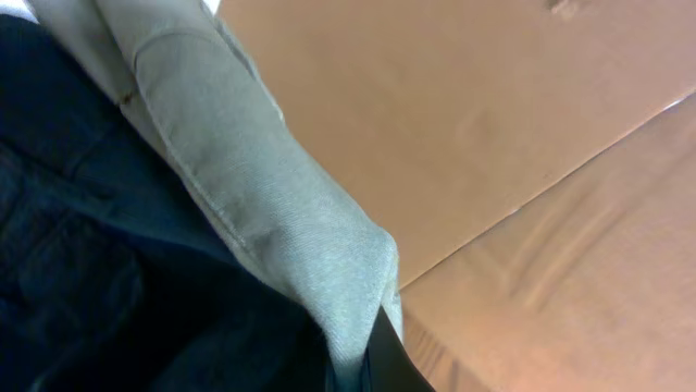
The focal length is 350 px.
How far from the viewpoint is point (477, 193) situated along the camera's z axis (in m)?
0.369

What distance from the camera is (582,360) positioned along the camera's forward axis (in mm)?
398

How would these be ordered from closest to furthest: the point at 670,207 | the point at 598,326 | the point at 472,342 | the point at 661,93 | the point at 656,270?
1. the point at 661,93
2. the point at 670,207
3. the point at 656,270
4. the point at 598,326
5. the point at 472,342

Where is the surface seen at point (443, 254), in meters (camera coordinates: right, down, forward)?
(0.118, 0.072, 0.424)

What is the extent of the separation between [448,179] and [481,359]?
0.880ft

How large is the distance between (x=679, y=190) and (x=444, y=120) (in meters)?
0.200

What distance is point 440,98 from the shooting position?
0.342 metres

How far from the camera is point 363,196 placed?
0.441 metres

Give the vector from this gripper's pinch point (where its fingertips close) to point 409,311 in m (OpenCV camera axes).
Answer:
(0.092, 0.131, 0.404)

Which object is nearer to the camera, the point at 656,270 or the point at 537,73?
the point at 537,73

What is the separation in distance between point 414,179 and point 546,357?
0.885ft

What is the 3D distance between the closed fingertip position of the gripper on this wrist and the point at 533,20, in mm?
296

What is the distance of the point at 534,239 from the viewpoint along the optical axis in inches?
14.30

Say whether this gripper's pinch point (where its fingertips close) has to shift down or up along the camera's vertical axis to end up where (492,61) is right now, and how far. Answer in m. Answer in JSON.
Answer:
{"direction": "up", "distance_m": 0.151}

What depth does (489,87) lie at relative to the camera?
318mm

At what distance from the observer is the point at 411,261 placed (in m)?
0.454

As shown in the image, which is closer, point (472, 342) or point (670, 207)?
point (670, 207)

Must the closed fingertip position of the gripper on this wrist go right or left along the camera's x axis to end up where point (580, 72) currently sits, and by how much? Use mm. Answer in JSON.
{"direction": "right", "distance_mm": 190}

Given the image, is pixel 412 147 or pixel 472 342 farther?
pixel 472 342

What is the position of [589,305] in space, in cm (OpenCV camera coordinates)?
(25.7, 11.6, 36.7)

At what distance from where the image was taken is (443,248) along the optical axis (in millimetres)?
421

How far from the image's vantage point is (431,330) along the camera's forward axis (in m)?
0.495

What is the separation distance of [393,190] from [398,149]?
2.03 inches

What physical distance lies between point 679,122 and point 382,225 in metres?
0.291

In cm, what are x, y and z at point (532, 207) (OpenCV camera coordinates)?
(18.7, 1.3, 35.0)

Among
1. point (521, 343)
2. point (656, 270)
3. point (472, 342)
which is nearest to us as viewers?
point (656, 270)

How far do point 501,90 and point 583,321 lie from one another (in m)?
0.267
